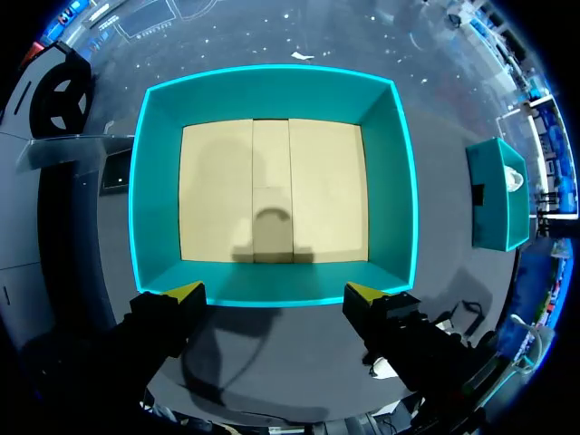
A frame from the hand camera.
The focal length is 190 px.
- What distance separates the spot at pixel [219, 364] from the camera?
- 0.336 meters
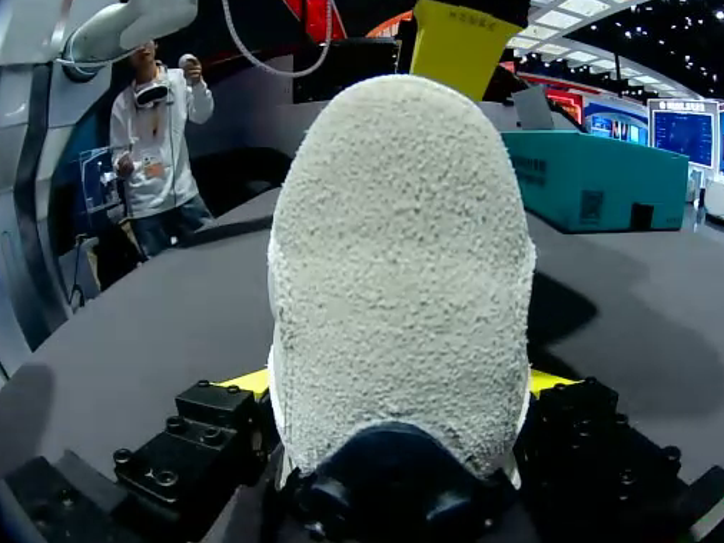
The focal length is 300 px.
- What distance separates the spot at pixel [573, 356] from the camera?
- 0.144 meters
